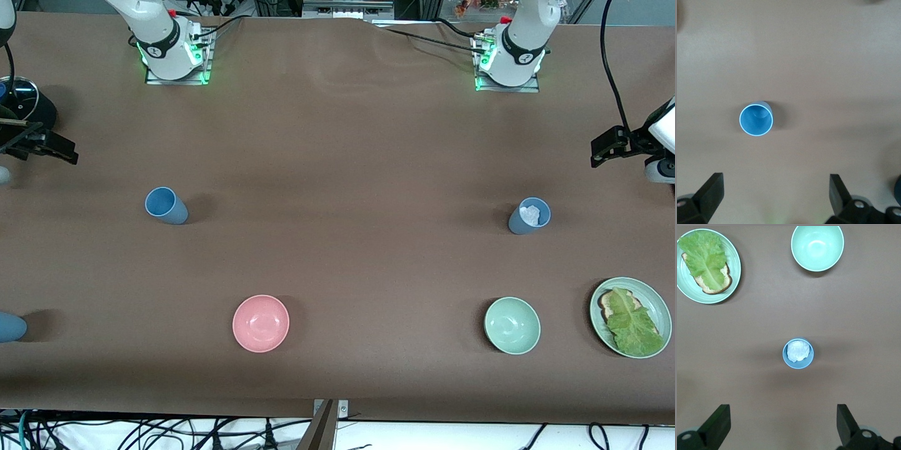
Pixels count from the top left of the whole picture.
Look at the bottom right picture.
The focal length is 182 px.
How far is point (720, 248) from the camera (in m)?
0.49
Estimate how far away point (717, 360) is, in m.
0.57
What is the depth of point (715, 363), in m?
0.57
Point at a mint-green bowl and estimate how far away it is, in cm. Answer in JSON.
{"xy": [817, 246], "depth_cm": 50.2}
